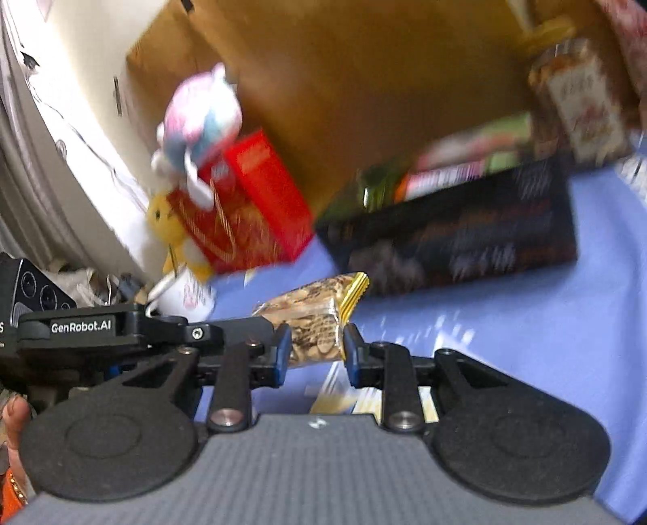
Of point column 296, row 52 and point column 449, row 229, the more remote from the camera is point column 296, row 52.
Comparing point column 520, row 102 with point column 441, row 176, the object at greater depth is point column 520, row 102.
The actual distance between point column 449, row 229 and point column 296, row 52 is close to 13.3 inches.
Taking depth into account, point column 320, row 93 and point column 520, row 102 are 10.7 inches apart.
